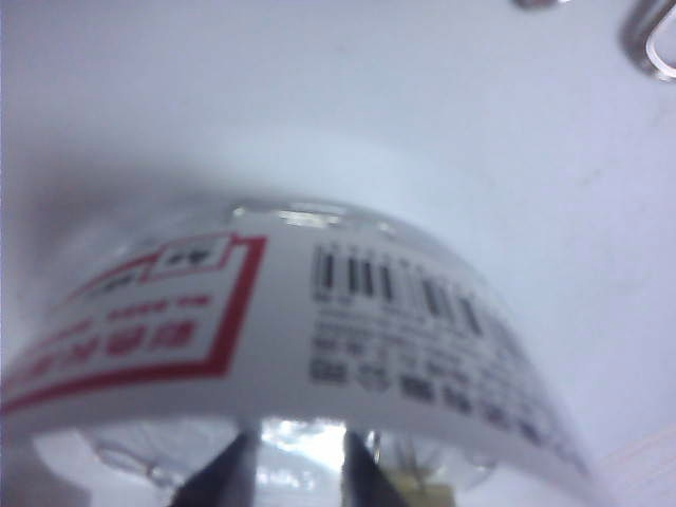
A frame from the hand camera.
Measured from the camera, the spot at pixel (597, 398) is 14.7 centimetres away.
